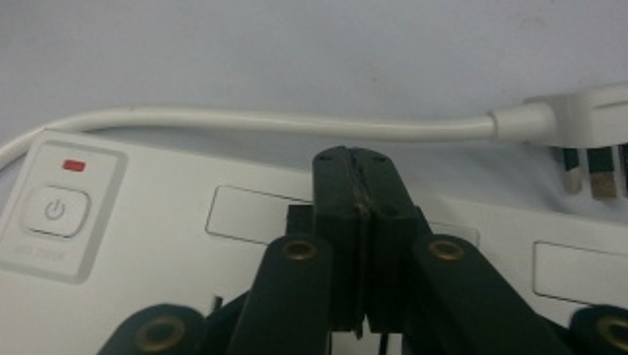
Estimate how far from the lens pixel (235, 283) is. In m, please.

0.114 meters

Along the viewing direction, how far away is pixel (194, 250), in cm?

11.7 centimeters

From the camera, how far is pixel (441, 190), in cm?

14.4 centimeters

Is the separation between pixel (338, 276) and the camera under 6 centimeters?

no

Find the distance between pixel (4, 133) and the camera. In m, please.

0.158 meters

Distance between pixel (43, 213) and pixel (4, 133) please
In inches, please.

2.5 inches

